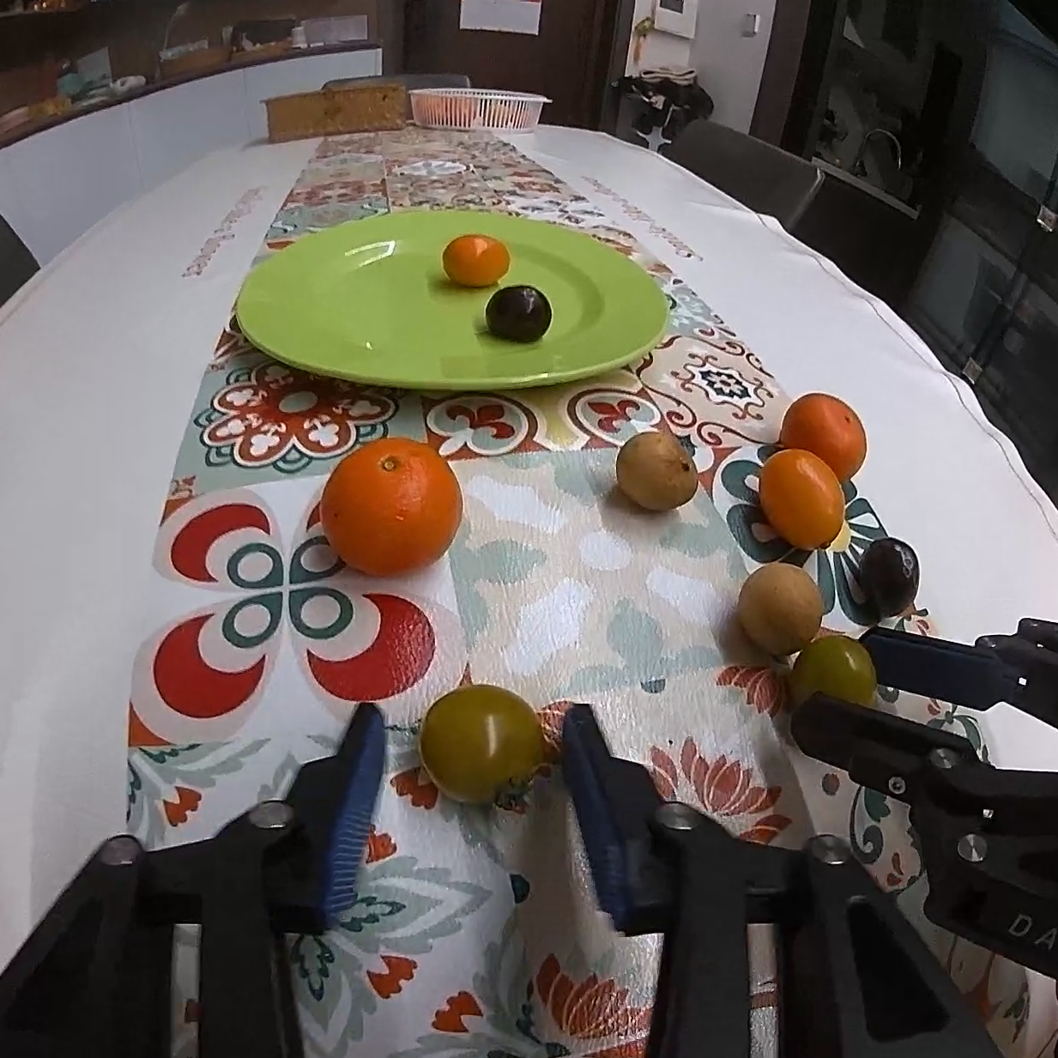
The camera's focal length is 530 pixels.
Q: For which would a laser rangefinder at the camera measure a shorter light flight time: the orange at column 390, row 501 or the dark round fruit at column 519, row 311?
A: the orange
Q: If they were matching objects, which would take up more pixels in this wrist-camera shot, the dark round fruit at column 519, row 311 or the orange at column 390, row 501?
A: the orange
